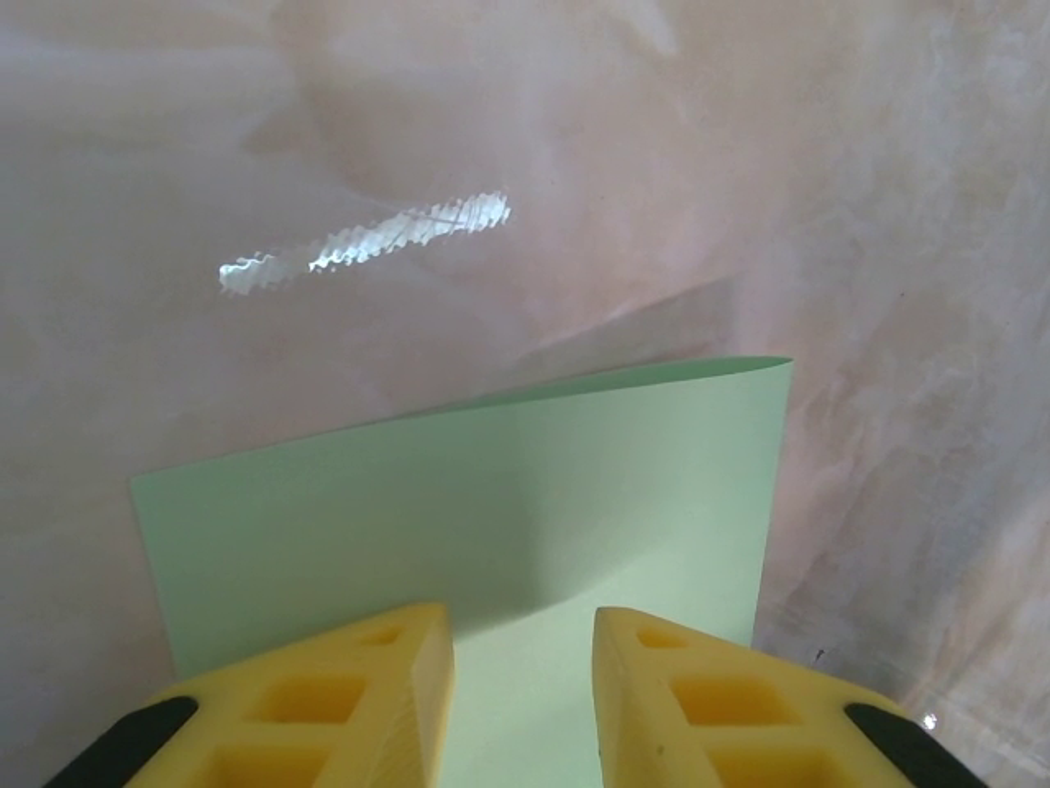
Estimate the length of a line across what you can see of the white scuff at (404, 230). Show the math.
True span ~ 3.6 cm
Edge pixels: (221, 279), (506, 204)
Span in pixels = sqrt((506 - 221)**2 + (279 - 204)**2) = 295 px
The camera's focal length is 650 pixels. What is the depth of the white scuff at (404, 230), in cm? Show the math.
Depth = focal length * true span / span in pixels = 650 * 3.6 / 295 = 7.9 cm
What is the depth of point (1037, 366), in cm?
19.7
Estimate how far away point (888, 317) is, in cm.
14.3
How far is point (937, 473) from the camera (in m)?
0.174
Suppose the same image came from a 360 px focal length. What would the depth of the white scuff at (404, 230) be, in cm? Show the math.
Depth = focal length * true span / span in pixels = 360 * 3.6 / 295 = 4.4 cm
